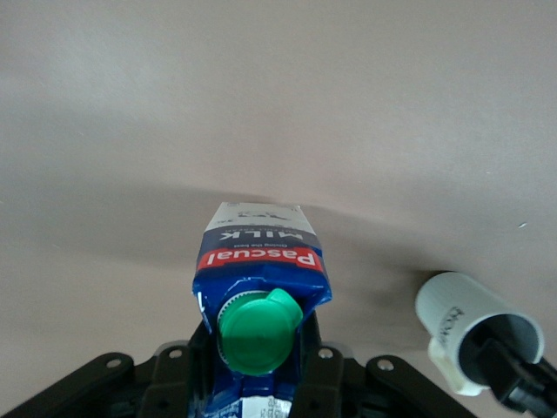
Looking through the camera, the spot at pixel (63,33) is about 31.9 cm away.
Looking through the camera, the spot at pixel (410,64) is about 33.0 cm away.
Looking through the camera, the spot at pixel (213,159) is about 34.7 cm away.
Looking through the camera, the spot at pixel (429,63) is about 33.0 cm away.
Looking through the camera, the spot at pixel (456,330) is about 30.1 cm away.
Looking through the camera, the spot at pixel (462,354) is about 30.5 cm away.
